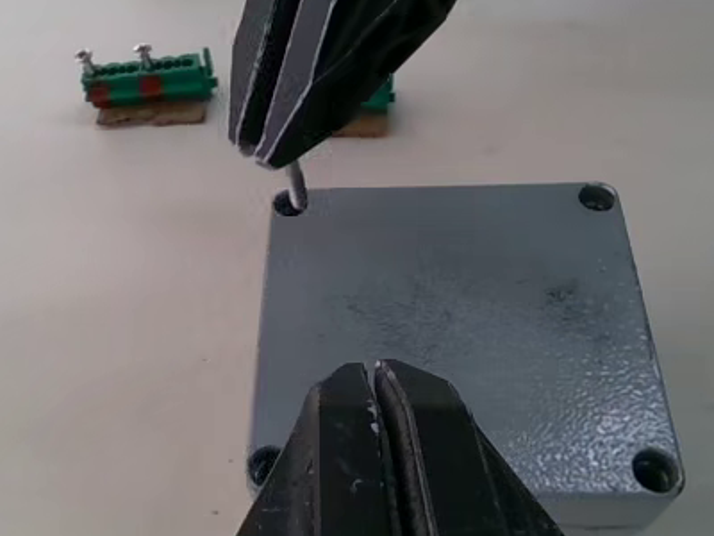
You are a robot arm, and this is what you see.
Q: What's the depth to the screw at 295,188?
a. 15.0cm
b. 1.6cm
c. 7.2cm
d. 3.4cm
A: a
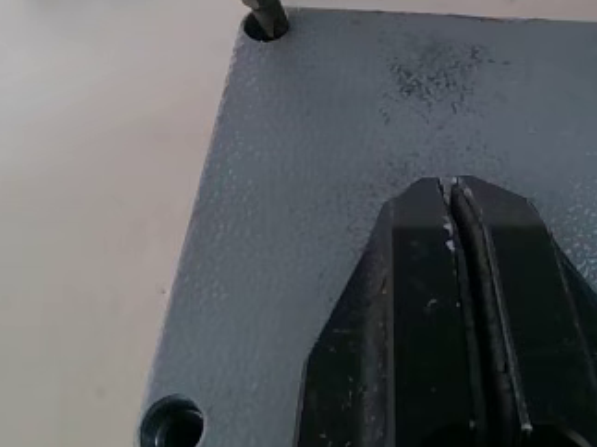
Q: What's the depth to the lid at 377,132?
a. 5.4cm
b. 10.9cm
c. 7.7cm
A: b
